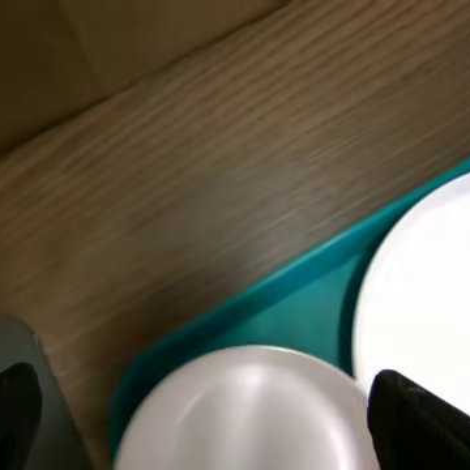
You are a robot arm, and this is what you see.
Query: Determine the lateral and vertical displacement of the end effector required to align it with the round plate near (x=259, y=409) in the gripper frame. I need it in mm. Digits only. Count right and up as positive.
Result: +23, -69
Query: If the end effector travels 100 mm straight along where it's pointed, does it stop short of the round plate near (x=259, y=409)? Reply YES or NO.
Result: NO
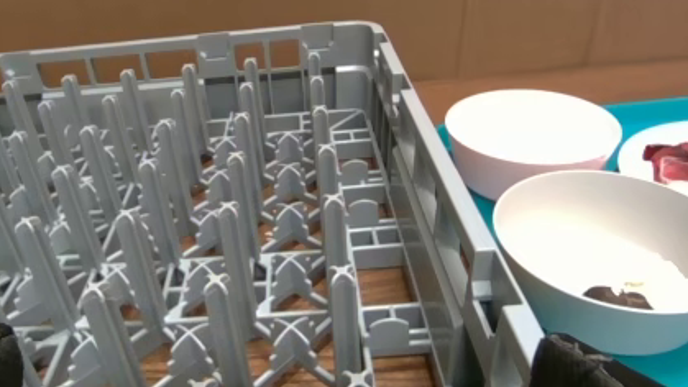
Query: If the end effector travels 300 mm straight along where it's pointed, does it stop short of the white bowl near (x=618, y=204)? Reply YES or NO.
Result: NO
